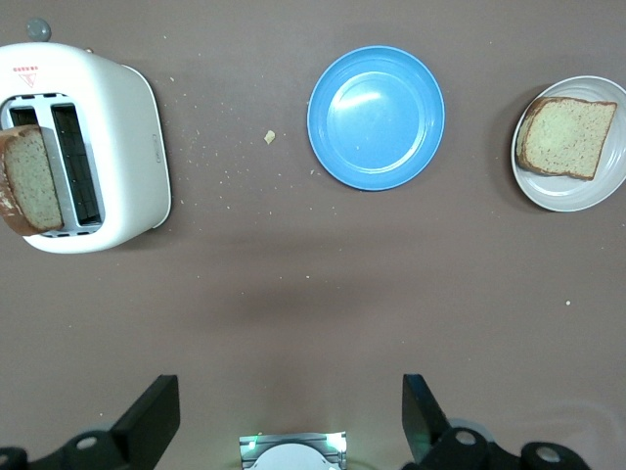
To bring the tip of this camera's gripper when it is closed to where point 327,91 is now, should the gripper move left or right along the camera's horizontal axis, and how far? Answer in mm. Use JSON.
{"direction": "right", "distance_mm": 26}

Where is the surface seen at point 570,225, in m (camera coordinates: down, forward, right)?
(-0.023, 0.619, 0.419)

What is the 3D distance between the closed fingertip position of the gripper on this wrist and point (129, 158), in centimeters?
37.3

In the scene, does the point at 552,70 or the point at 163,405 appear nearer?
the point at 163,405

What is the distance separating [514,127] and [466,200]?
5.13 inches

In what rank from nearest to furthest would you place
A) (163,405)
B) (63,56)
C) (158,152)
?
(163,405) → (63,56) → (158,152)

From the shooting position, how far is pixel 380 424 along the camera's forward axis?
695mm

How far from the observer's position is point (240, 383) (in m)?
0.661

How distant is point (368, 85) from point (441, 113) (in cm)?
11.4

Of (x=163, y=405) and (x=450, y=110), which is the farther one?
(x=450, y=110)

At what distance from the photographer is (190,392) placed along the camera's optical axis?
2.168 feet

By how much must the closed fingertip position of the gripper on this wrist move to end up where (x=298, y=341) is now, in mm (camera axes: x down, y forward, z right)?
(111, 482, -19)

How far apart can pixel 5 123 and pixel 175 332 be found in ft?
1.233

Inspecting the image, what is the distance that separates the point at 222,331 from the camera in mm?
635

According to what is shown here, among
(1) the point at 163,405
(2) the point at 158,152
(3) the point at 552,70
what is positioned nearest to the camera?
(1) the point at 163,405

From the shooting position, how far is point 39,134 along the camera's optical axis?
0.394 meters

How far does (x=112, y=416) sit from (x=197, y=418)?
0.483ft

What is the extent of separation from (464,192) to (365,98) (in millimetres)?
214

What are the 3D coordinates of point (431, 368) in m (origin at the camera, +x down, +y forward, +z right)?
(0.230, 0.672, 0.206)

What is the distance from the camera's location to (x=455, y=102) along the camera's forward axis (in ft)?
1.852

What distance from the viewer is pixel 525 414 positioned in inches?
27.75

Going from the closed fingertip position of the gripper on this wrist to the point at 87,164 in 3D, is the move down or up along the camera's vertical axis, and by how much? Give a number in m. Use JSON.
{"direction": "up", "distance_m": 0.147}

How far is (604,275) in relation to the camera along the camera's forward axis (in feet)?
2.111

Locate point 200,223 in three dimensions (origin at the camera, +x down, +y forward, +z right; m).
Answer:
(-0.024, 0.589, -0.180)

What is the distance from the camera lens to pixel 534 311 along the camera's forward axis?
654 mm

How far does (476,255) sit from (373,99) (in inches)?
11.89

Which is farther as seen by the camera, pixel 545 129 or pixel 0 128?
pixel 545 129
